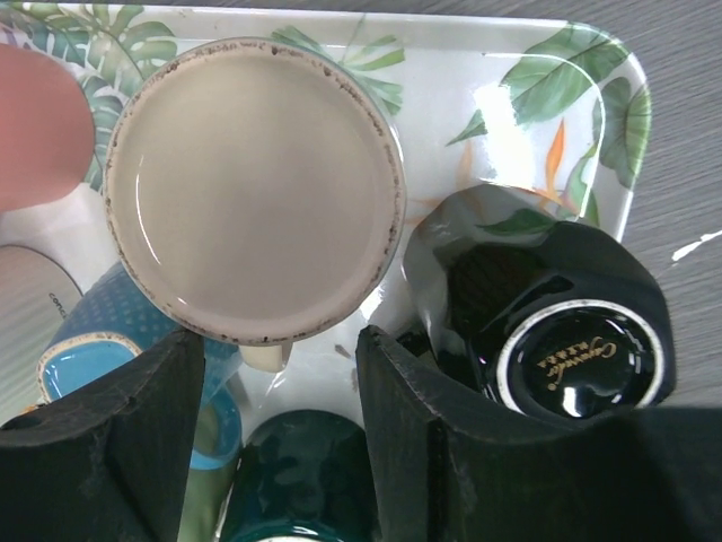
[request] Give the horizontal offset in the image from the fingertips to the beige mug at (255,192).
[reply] Left 0.5 cm
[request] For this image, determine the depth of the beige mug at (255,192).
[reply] 11.8 cm
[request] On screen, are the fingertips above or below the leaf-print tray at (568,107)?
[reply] Below
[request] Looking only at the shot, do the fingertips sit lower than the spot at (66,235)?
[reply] Yes
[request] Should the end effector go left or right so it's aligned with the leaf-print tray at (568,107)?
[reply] Right
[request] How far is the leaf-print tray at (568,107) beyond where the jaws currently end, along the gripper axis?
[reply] 12.0 cm
